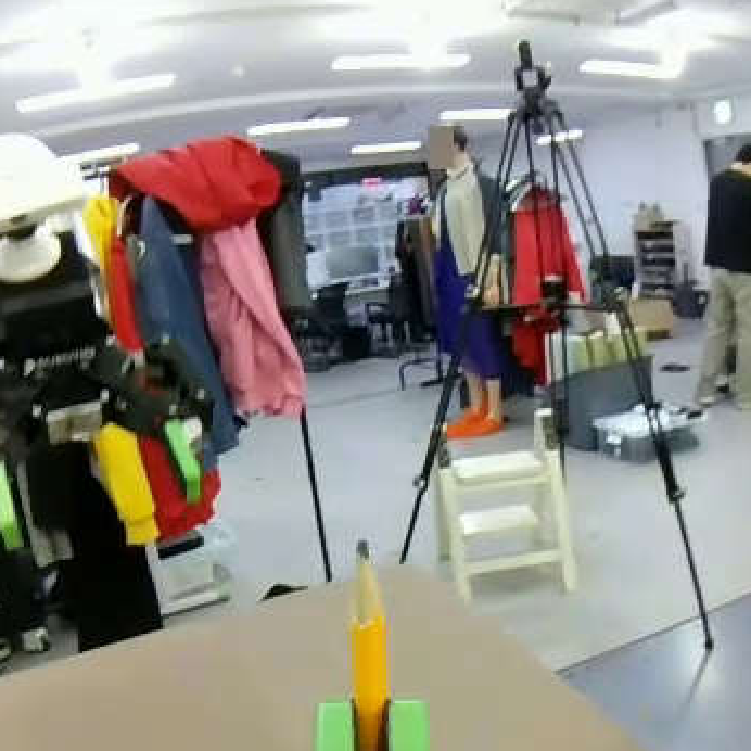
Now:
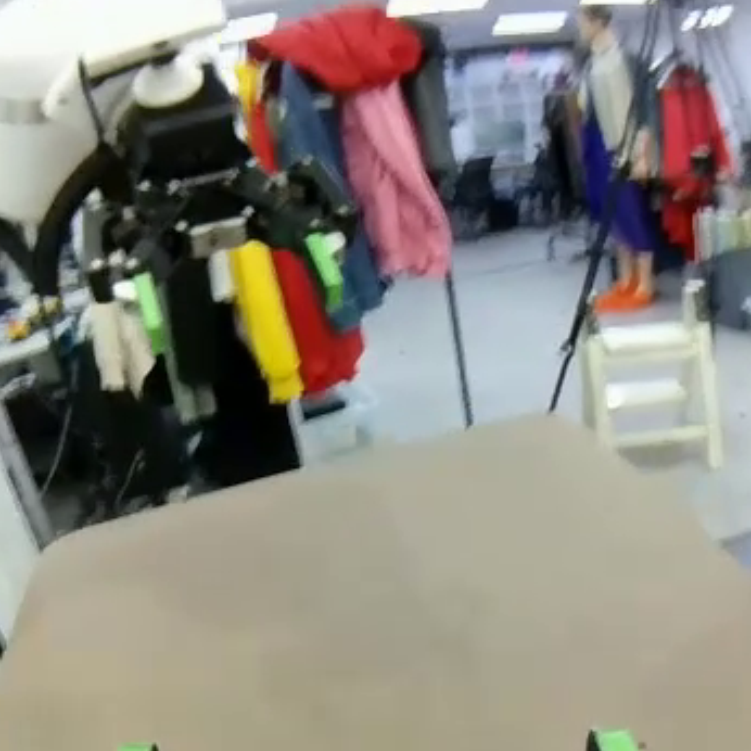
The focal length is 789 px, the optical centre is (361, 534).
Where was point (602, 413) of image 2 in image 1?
[456, 542]
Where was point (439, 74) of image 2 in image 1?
[297, 203]
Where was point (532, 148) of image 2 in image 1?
[386, 272]
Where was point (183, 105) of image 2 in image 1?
[41, 281]
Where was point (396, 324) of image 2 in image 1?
[251, 454]
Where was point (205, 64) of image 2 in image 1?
[64, 232]
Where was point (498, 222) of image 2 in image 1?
[351, 351]
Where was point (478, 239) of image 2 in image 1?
[331, 369]
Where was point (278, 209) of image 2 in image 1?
[136, 395]
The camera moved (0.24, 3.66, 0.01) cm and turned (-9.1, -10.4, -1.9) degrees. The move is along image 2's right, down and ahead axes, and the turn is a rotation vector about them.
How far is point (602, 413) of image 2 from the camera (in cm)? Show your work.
In image 1: (456, 542)
Lens distortion: too large to triangulate
Estimated depth ≈ 266.0 cm
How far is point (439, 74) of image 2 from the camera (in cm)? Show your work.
In image 1: (297, 203)
Lens distortion: too large to triangulate
Estimated depth ≈ 170.2 cm
